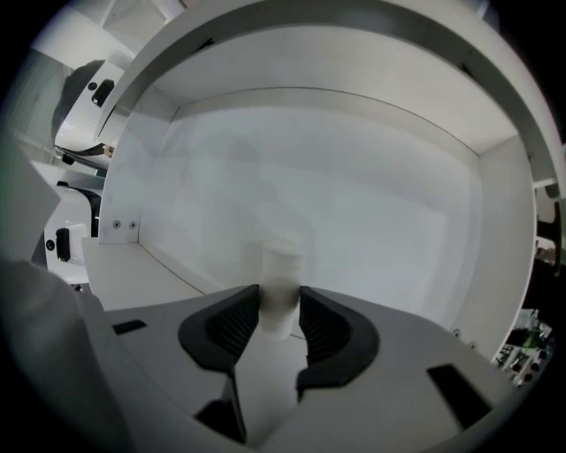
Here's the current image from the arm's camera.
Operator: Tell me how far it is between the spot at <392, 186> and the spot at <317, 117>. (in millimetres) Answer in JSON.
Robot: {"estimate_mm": 101}
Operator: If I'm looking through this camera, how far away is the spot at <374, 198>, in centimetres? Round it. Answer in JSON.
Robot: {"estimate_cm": 11}
